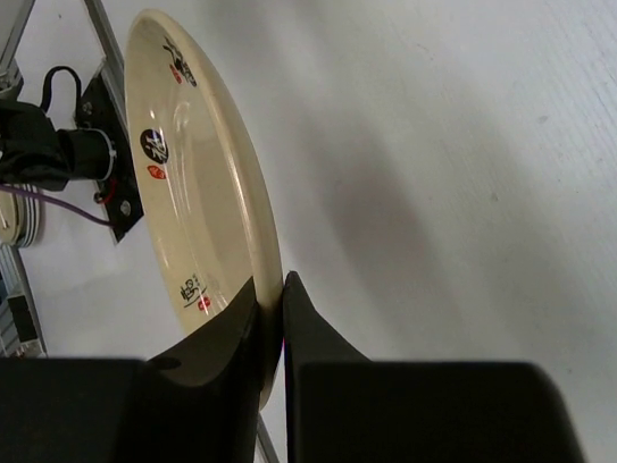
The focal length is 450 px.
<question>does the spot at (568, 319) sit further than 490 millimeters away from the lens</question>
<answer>No</answer>
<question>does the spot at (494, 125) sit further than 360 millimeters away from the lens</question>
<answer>No</answer>
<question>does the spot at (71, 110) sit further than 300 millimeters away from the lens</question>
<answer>Yes</answer>
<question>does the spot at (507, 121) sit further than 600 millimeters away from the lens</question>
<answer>No</answer>
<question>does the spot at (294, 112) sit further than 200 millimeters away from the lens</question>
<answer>Yes</answer>
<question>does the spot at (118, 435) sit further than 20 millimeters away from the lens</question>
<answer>Yes</answer>
